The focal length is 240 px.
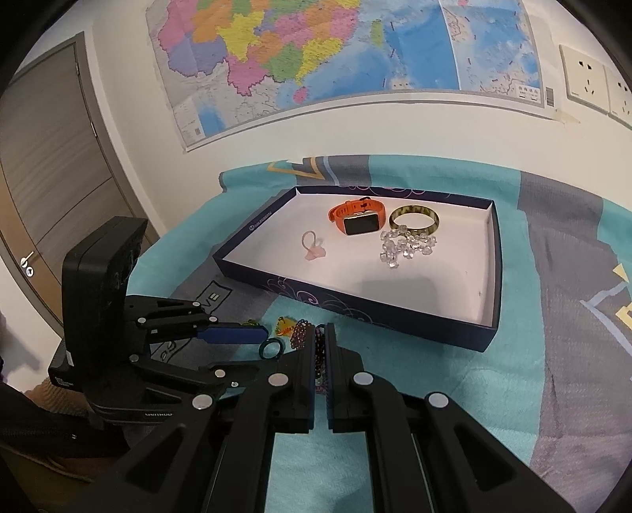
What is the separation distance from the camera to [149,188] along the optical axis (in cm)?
102.9

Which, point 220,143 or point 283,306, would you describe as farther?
point 220,143

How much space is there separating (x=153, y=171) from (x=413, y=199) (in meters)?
1.144

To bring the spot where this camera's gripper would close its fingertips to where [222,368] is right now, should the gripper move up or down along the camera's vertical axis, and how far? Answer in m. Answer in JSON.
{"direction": "down", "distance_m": 0.028}

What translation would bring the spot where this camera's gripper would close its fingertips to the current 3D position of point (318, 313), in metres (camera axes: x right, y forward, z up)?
(0.000, 0.085, 0.000)

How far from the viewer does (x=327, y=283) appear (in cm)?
23.8

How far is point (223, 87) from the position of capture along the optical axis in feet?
1.354

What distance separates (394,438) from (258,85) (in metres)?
0.557

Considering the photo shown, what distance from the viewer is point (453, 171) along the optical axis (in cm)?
30.2

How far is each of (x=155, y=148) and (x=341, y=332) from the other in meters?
1.058

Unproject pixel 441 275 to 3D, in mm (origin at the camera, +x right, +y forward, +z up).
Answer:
(117, 207, -2)

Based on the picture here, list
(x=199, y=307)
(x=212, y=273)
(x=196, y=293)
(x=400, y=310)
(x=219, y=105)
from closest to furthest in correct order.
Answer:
(x=400, y=310), (x=199, y=307), (x=196, y=293), (x=212, y=273), (x=219, y=105)

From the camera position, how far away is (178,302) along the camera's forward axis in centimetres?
19.2

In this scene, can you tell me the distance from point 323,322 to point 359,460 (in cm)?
11.8

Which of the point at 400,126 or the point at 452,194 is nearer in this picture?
the point at 452,194

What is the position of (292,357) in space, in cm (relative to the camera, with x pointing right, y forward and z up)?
(-1.0, 9.4, -3.4)

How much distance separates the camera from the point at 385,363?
164 mm

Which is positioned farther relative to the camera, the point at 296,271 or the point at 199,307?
the point at 296,271

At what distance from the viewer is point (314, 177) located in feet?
1.502

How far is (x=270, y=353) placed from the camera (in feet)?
0.639

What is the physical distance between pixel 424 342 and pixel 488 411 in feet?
0.244

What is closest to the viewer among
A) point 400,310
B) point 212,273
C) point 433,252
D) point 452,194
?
point 400,310

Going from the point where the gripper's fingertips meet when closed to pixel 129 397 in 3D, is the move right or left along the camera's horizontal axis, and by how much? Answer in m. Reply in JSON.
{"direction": "left", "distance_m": 0.103}

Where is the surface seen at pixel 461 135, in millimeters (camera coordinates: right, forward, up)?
(215, 273, 206)

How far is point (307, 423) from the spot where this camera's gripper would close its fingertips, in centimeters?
6.5

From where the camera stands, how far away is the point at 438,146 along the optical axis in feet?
1.004

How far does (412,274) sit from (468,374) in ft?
0.361
